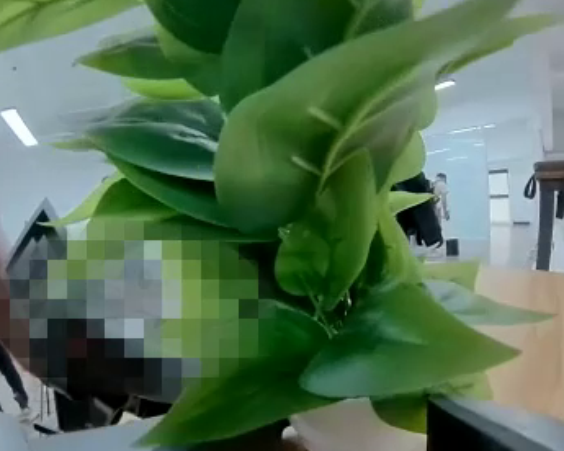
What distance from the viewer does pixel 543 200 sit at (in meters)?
0.424

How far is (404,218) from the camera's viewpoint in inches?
71.82

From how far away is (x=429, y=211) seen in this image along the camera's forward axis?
1.747 metres

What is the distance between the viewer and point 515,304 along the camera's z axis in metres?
0.269

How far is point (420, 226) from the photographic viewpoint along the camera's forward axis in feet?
5.794

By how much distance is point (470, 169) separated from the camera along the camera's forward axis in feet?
13.499
